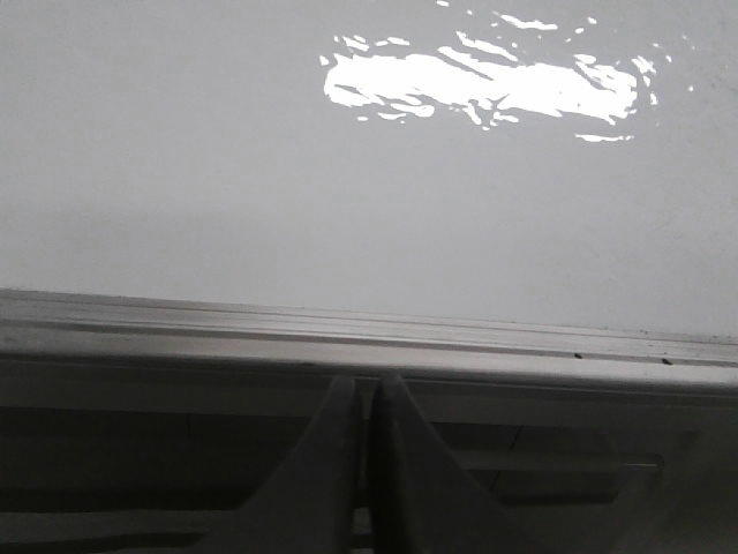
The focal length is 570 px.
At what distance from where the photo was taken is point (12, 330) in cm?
16.2

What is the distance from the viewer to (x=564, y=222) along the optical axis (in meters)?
0.199

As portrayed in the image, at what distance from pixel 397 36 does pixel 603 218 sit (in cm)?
9.6

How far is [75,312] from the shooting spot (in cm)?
16.8

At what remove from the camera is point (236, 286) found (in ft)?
0.582

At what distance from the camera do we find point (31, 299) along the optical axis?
0.550 ft

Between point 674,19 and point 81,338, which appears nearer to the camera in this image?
point 81,338

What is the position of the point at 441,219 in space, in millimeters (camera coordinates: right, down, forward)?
(24, -12, 192)

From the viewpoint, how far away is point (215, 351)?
0.170 meters

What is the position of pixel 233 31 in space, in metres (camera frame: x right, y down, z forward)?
(-0.045, -0.073, 0.189)

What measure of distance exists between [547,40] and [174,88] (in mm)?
131

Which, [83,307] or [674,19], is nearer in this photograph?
[83,307]

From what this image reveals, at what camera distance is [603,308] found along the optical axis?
0.196 meters

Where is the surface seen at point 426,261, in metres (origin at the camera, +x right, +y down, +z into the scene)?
(0.019, 0.002, 0.189)

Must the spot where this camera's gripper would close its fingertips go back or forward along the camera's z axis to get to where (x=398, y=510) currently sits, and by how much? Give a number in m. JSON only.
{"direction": "back", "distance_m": 0.038}

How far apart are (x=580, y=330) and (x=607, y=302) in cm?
1.4

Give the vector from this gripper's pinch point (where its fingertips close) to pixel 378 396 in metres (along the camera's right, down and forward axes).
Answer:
(0.002, -0.007, -0.011)

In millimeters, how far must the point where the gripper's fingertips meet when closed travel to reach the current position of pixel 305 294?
70

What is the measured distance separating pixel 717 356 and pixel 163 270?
0.619 ft

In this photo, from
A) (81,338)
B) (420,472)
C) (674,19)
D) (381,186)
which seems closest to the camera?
(420,472)

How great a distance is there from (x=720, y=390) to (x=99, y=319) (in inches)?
8.01

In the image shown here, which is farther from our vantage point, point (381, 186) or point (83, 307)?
point (381, 186)

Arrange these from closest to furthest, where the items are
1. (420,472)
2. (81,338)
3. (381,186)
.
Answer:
(420,472), (81,338), (381,186)

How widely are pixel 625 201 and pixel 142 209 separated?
16.4 cm

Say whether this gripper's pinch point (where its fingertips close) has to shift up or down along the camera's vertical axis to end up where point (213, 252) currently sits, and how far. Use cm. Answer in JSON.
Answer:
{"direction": "up", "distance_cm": 3.4}

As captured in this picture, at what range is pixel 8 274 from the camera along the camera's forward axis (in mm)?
167

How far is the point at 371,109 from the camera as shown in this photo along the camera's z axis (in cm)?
19.3
